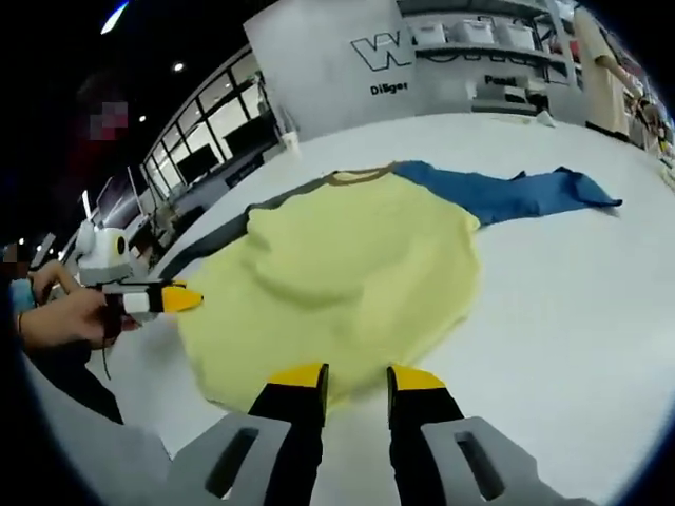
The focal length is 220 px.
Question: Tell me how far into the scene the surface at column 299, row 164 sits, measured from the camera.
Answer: About 59.8 centimeters.

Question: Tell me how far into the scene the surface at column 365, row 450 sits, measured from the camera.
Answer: About 9.9 centimeters.

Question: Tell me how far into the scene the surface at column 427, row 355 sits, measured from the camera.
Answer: About 13.4 centimeters.

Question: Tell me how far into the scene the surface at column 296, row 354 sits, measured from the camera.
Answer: About 16.0 centimeters.

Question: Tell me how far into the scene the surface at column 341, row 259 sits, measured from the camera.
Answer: About 22.3 centimeters.

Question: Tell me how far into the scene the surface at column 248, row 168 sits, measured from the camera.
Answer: About 201.0 centimeters.

